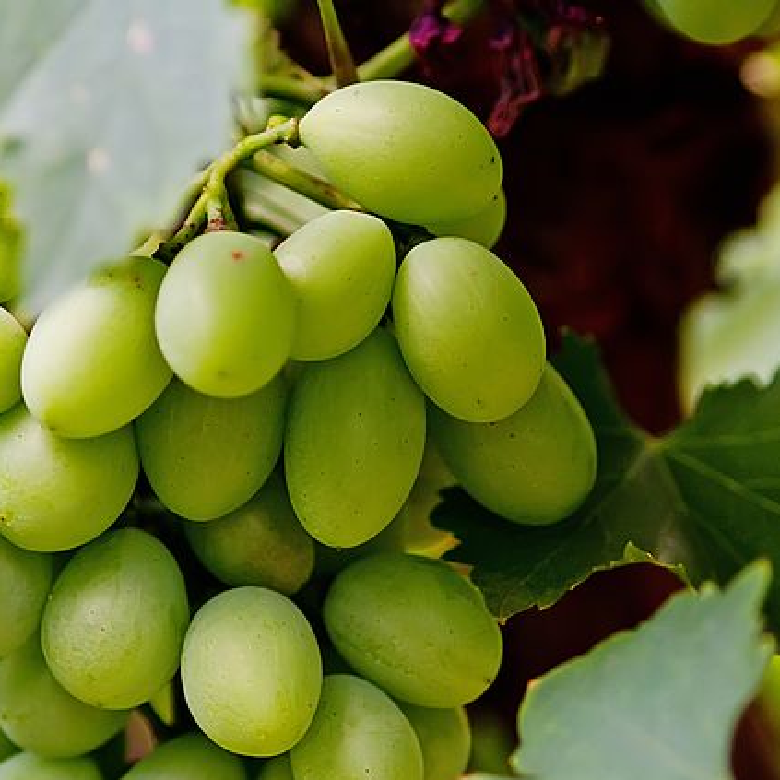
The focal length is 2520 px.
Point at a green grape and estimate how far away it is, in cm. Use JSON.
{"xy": [353, 443], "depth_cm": 29.3}
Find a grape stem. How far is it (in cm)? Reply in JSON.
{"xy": [218, 185], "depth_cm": 29.6}
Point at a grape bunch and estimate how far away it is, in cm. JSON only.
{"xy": [148, 535], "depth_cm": 31.2}
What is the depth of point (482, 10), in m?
0.348
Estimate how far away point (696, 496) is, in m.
0.346
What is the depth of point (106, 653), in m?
0.302
